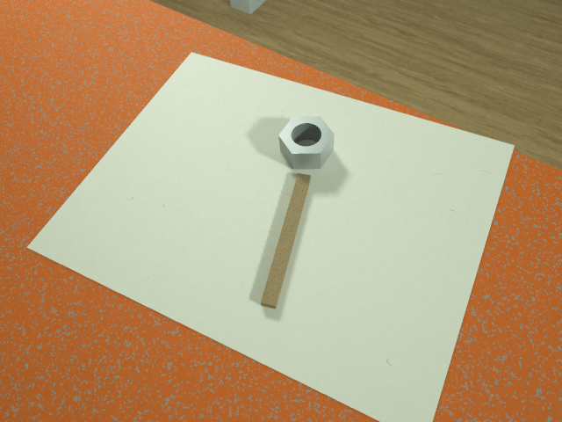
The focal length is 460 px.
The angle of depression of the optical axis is 58 degrees.
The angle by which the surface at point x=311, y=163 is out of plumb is 0 degrees.
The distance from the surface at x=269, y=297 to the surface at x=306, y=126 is 146mm.
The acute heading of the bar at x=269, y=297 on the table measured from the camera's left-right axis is 76 degrees.
